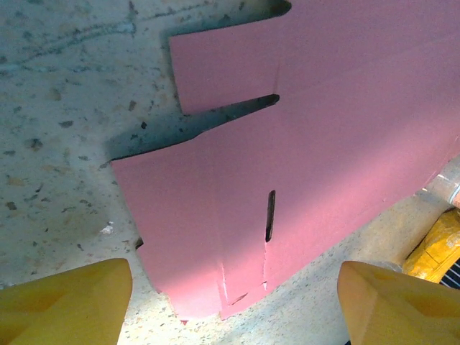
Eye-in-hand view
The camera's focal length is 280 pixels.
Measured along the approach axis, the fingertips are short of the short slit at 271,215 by 5.7 cm.
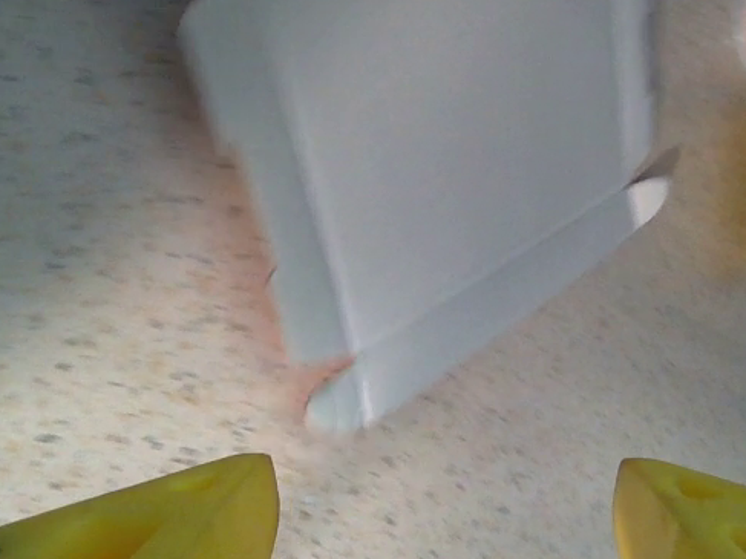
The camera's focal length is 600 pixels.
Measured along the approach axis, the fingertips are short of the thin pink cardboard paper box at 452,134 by 17.5 cm.
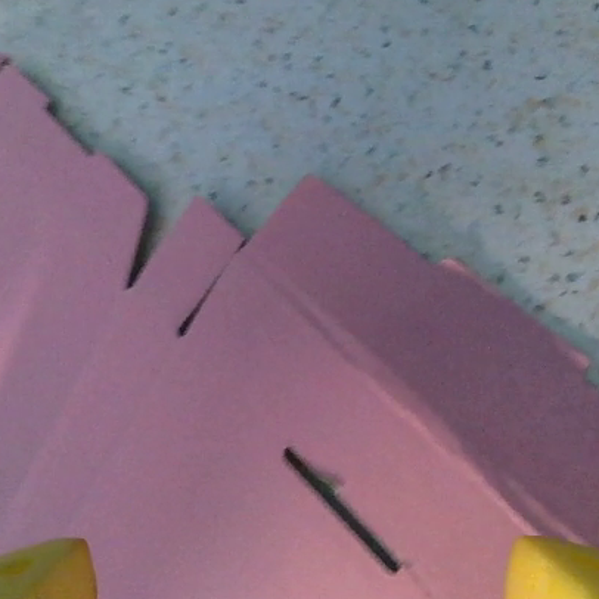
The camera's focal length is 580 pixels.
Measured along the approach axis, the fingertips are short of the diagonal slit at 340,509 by 4.7 cm.
